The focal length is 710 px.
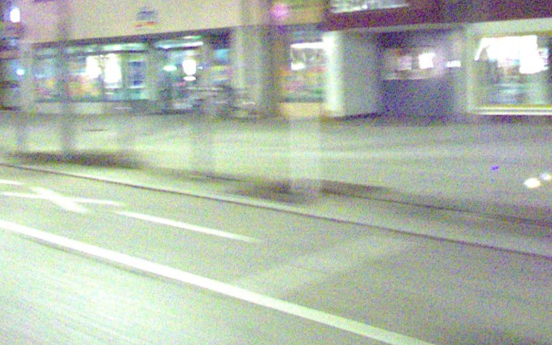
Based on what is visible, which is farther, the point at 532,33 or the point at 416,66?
the point at 416,66

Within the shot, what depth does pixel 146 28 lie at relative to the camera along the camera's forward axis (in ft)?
76.8

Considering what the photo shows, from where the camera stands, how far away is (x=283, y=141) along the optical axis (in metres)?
15.5

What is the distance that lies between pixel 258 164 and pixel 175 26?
39.8ft

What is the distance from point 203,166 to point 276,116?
32.1ft

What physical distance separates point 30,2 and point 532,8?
64.8 ft

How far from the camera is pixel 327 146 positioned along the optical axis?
14.2m

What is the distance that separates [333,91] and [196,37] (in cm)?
531

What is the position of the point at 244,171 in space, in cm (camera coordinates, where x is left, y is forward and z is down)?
(45, 1101, -4)

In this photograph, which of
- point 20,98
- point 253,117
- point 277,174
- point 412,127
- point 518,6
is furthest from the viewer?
point 20,98

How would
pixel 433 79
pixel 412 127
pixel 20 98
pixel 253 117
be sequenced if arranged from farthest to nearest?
pixel 20 98, pixel 253 117, pixel 433 79, pixel 412 127

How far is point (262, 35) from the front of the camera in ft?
68.0

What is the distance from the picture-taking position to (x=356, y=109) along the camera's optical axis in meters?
19.6

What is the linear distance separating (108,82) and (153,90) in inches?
61.3

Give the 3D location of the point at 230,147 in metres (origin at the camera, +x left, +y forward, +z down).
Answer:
(0.92, 14.76, -0.52)

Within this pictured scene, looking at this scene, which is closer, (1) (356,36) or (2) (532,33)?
(2) (532,33)

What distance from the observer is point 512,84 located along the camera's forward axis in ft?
53.0

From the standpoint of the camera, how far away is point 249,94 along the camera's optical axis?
20853 mm

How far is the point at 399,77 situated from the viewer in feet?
64.9

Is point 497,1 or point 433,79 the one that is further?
point 433,79

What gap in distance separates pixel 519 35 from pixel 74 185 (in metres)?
10.2

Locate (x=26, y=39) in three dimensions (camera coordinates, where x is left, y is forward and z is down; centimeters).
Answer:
(952, 2793, -500)

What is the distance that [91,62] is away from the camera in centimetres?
2718
